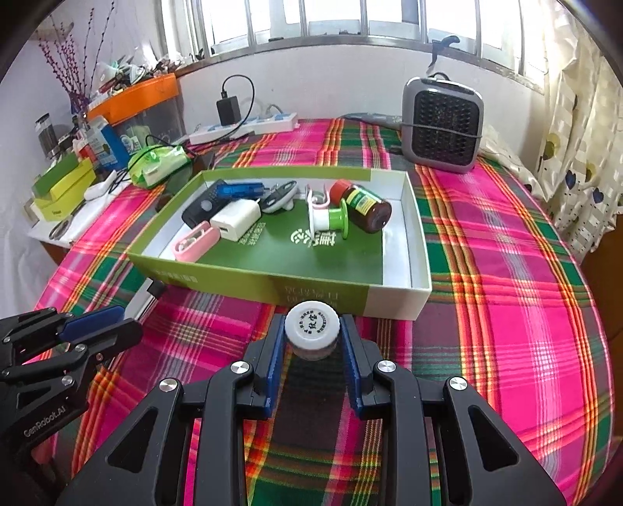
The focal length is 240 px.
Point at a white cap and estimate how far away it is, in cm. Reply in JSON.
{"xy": [312, 324], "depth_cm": 10.9}
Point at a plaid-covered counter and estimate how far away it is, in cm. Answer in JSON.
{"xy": [506, 273], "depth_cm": 16.1}
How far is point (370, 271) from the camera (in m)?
0.176
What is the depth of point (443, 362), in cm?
12.3
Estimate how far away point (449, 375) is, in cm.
11.7
